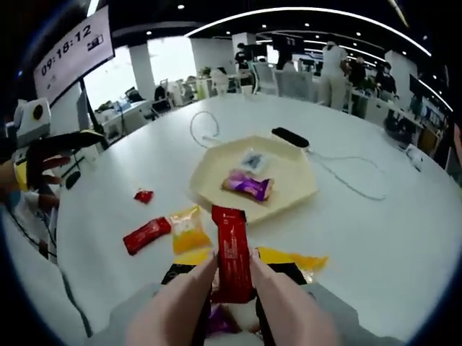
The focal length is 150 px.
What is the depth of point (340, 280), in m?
0.124
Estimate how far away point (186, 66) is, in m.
4.155
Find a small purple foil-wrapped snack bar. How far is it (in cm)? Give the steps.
Pixel: (240, 182)
Opposite edges: (225, 179), (271, 191)
Apparent span = √((271 − 225)² + (191 − 179)²) = 48 px
True span ≈ 7.7 cm
Depth = focal length × true span ÷ apparent span = 150 × 7.7 ÷ 48 = 24.1 cm
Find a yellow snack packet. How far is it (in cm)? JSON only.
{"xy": [190, 237], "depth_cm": 18.4}
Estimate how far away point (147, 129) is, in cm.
60.6
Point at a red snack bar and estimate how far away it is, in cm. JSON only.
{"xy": [157, 227], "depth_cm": 20.3}
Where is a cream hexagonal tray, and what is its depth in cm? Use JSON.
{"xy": [287, 166], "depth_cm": 28.7}
